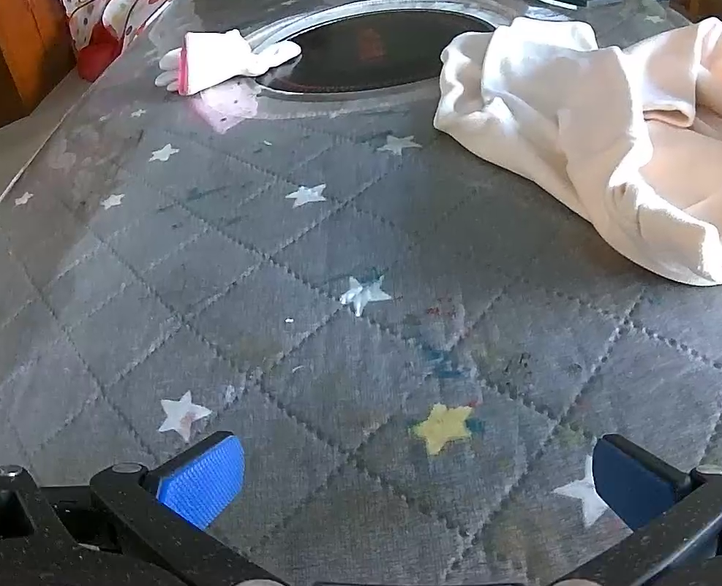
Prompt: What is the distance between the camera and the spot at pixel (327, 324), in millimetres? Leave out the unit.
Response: 235

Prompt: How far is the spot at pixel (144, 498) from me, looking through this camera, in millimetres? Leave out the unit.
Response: 84

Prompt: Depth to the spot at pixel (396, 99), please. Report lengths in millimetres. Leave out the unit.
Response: 379

